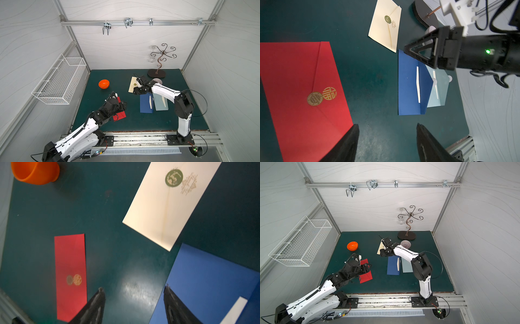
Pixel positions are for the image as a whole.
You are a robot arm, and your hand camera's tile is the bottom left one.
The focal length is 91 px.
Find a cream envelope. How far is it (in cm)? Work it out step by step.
Pixel: (166, 208)
Edge pixels: (144, 176), (195, 206)
Span in the image = sqrt((195 - 144)**2 + (206 - 176)**2) = 59 px
Actual span ~ 10.9 cm
Depth = focal length * actual span / span in the image = 91 * 10.9 / 59 = 16.8 cm
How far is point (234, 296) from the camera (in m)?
0.14
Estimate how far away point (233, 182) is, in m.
0.14
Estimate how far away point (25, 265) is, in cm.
31.5
